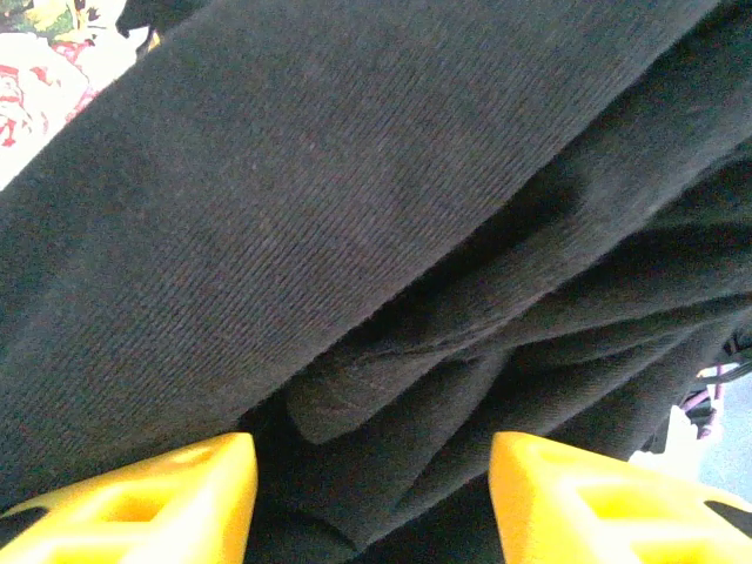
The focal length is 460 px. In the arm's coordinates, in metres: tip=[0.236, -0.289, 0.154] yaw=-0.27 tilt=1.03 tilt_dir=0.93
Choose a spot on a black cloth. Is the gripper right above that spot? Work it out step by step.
Black cloth: at (371, 235)
Spot straight below the gripper: (333, 466)
Error right in the picture ≈ -0.021 m (as if seen from straight overhead; perspective puts the point's pixel right of the landing spot)
Error up in the picture ≈ 0.026 m
Picture right, in the arm's axes = (cos(yaw), sin(yaw)) = (cos(-0.27), sin(-0.27)) = (0.964, -0.267)
Picture up, in the arm's axes = (-sin(yaw), cos(yaw)) = (0.267, 0.964)
Move = error right · picture right + error up · picture up = -0.021 · (0.964, -0.267) + 0.026 · (0.267, 0.964) = (-0.013, 0.031) m
New position = tip + move = (0.236, -0.289) + (-0.013, 0.031) = (0.223, -0.258) m
Length of the move = √((-0.013)² + 0.031²) = 0.034 m
Lined up (within 0.02 m)? 0.034 ≥ 0.02, so no
